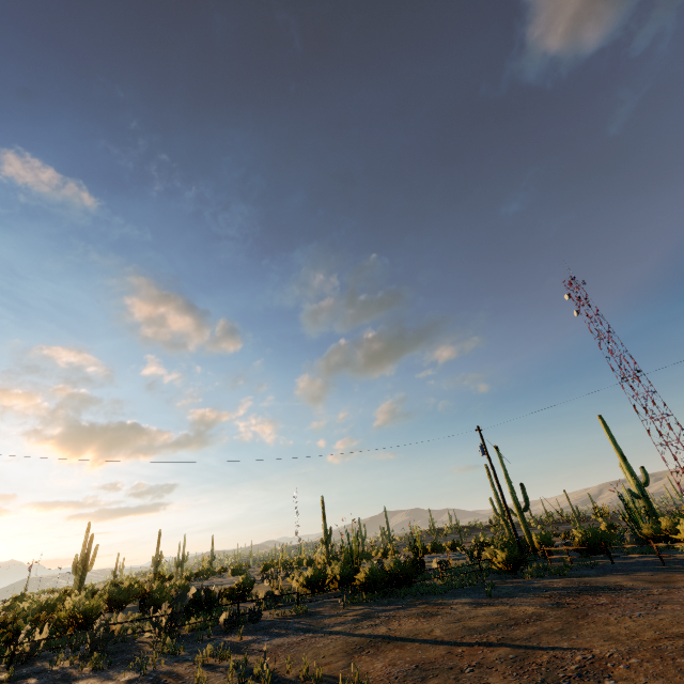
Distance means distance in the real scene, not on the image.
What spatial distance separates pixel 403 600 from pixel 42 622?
18706 millimetres

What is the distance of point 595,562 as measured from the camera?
19.6 metres

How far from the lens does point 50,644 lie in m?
15.2

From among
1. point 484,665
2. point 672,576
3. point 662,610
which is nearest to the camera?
point 484,665

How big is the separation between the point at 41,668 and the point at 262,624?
7.45m

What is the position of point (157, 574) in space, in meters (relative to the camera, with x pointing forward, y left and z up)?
(61.72, 33.27, -41.95)

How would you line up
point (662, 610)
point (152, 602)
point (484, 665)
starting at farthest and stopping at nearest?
point (152, 602)
point (662, 610)
point (484, 665)

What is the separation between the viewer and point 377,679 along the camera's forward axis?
266 inches

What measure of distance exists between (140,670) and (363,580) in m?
11.9

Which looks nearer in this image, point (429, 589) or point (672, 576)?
point (672, 576)

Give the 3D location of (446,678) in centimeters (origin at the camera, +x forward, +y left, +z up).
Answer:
(639, -195, -628)

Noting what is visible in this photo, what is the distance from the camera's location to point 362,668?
7523 millimetres

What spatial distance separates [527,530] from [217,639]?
88.5 ft

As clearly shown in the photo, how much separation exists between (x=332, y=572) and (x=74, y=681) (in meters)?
16.9

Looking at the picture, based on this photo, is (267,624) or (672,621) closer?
(672,621)

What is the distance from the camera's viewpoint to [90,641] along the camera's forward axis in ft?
39.9

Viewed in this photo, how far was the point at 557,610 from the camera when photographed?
1012 cm

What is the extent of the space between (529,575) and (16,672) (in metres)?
20.9

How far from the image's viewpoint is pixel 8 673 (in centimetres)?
1087

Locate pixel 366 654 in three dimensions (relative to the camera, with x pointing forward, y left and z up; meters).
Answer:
(8.53, -0.60, -7.80)

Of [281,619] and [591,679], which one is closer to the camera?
[591,679]

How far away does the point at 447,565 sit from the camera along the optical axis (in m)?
25.8

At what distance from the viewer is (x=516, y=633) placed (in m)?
8.41
